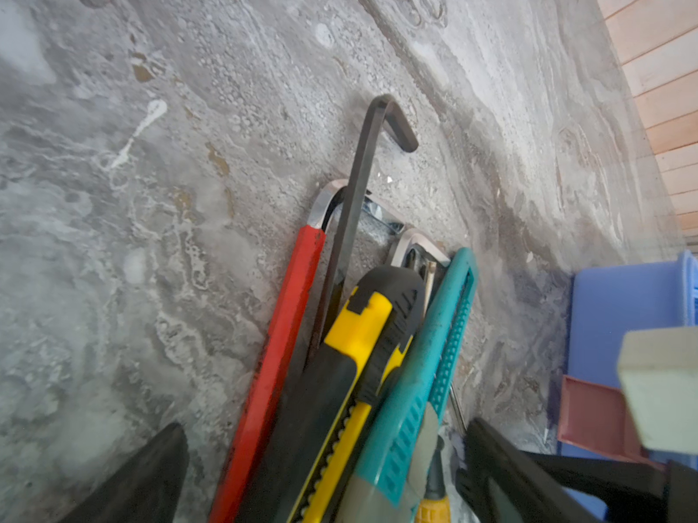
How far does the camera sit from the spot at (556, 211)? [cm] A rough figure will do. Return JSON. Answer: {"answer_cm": 29}
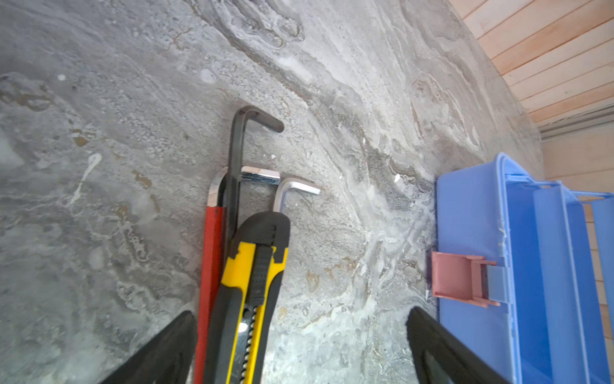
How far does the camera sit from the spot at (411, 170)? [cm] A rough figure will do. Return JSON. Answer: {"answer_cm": 27}
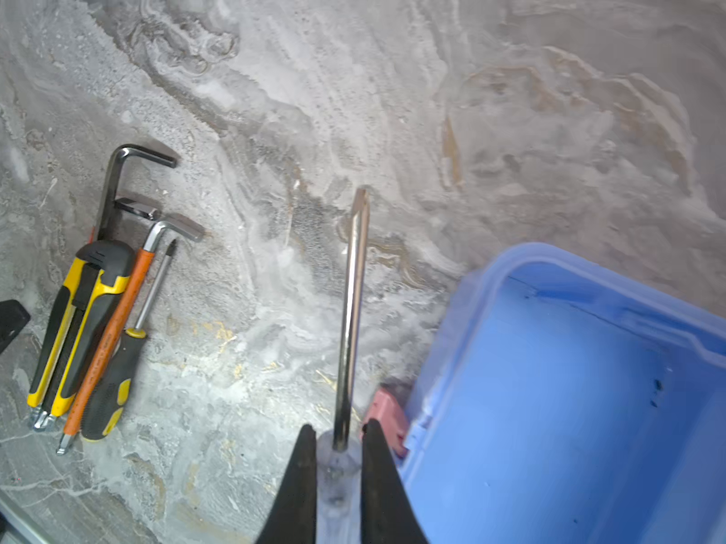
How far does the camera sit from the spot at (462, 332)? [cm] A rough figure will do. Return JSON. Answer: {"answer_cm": 15}
